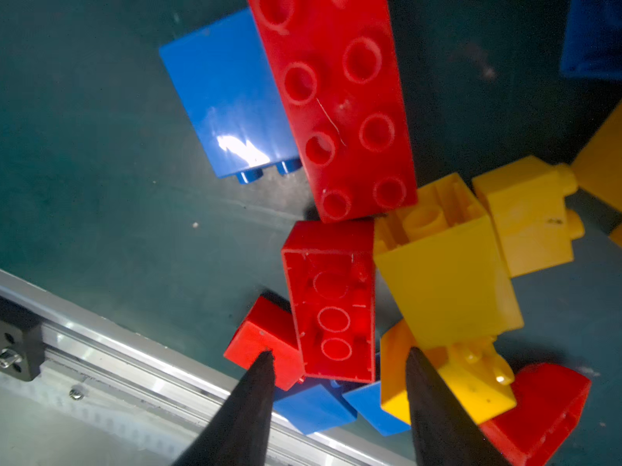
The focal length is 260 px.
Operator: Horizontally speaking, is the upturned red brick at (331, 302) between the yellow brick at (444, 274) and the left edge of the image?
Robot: Yes
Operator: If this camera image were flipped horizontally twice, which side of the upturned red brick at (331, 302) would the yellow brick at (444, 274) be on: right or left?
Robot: Right
